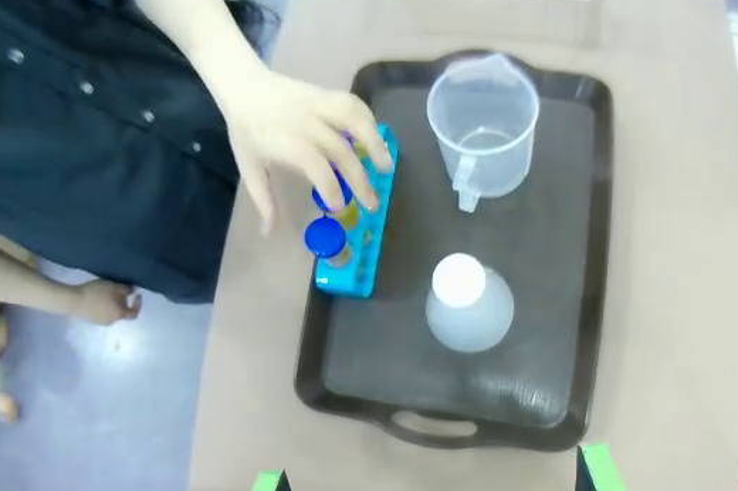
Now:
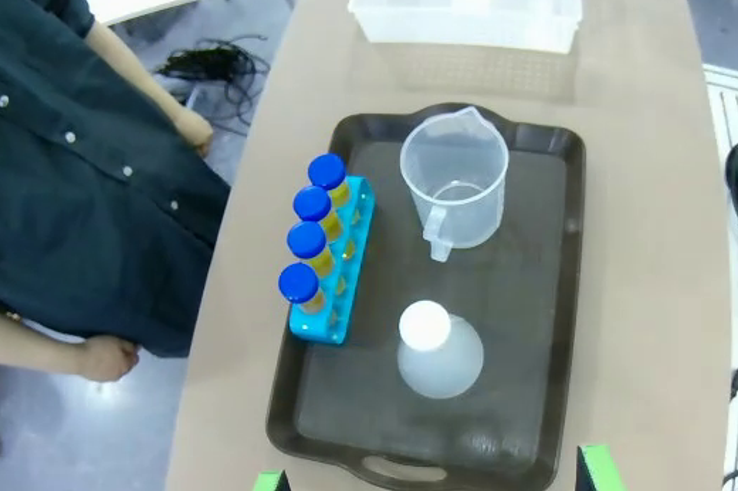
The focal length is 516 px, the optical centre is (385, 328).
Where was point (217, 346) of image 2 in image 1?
[240, 303]
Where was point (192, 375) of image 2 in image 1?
[217, 328]
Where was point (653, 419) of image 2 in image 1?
[683, 373]
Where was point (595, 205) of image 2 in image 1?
[624, 154]
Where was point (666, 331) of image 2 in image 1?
[696, 284]
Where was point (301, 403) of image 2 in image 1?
[328, 358]
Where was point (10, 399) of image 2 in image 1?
[28, 360]
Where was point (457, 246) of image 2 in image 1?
[485, 195]
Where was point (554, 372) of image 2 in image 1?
[585, 324]
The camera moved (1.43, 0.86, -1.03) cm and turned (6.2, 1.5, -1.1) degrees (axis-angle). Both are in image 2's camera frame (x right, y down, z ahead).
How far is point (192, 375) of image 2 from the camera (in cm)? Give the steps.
Same point in image 1: (217, 328)
Lens distortion: too large to triangulate
Estimated depth ≈ 56.9 cm
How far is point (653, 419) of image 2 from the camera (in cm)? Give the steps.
Same point in image 1: (683, 373)
Lens distortion: too large to triangulate
Estimated depth ≈ 46.2 cm
